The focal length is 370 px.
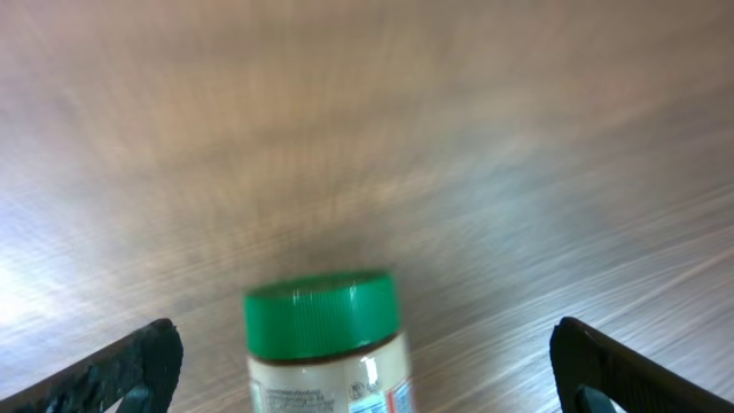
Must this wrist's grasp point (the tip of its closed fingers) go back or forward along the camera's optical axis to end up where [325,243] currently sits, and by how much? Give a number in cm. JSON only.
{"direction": "forward", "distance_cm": 10.7}

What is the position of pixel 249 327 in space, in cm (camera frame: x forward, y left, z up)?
(14.7, 4.7, -4.8)

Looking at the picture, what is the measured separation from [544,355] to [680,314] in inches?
4.71

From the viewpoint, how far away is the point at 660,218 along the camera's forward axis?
267 millimetres

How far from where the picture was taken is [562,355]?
91 millimetres

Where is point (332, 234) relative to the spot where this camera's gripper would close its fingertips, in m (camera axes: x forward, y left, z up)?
(0.108, 0.019, 0.019)

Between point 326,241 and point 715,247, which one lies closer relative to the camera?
point 326,241

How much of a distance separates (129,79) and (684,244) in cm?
37.5

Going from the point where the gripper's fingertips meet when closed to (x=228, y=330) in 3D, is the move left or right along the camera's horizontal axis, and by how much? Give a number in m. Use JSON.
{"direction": "left", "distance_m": 0.069}

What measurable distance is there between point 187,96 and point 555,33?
0.244 meters

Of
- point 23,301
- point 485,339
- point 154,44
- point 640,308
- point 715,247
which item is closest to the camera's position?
point 23,301

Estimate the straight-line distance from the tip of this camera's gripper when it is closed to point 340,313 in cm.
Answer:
4.1

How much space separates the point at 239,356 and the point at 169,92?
0.138m

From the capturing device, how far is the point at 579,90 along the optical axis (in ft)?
0.852

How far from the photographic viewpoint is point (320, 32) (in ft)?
0.702

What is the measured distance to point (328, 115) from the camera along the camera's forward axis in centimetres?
21.0

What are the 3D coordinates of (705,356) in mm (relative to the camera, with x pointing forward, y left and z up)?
(267, -244, -108)

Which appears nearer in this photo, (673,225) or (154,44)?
(154,44)

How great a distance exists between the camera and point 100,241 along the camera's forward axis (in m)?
0.174

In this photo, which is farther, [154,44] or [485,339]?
[485,339]

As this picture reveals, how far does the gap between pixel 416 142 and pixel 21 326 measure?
0.212 m

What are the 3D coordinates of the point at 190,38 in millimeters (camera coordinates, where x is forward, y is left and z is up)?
(195, 94, 89)

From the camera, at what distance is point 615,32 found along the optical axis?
27.4 centimetres

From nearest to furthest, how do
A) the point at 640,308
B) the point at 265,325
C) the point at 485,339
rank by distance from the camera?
the point at 265,325, the point at 485,339, the point at 640,308

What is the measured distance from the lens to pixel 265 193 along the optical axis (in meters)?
0.197

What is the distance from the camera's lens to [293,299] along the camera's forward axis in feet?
0.443

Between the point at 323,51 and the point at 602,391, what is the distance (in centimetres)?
20.2
